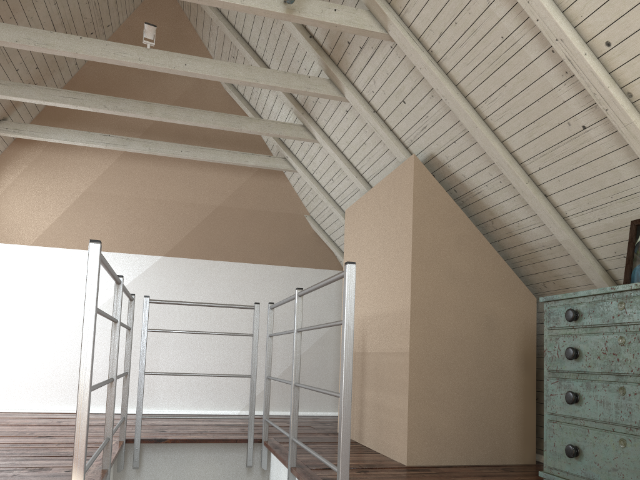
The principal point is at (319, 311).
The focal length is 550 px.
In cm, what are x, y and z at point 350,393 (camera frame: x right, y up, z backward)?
(10, -27, -180)

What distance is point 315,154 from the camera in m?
3.73

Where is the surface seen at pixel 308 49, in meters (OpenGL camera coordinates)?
(-0.06, 1.35, -2.84)

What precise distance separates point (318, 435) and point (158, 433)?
1.00 metres

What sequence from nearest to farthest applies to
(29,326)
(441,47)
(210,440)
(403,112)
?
(441,47) → (403,112) → (210,440) → (29,326)

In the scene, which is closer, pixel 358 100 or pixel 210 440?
pixel 358 100

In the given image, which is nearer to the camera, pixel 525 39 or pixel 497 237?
pixel 525 39

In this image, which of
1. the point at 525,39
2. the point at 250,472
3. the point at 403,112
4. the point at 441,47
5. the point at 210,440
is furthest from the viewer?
the point at 250,472

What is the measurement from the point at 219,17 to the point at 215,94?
717 mm

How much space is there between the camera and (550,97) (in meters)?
2.00

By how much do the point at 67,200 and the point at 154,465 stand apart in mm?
2141

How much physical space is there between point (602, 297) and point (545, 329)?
0.99 feet

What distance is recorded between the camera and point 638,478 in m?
1.62

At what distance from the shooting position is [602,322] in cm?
180

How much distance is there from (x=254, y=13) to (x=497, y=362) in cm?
196

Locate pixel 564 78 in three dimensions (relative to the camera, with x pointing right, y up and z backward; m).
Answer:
(0.85, 0.81, -1.90)

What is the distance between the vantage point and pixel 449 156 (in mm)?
2682

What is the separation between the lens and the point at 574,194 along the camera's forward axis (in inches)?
88.7

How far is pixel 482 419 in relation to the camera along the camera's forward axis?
276 centimetres

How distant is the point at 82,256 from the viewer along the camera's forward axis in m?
4.41

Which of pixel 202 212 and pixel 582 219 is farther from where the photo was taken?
pixel 202 212

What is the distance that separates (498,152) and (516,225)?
18.4 inches

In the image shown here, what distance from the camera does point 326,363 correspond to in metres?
4.87
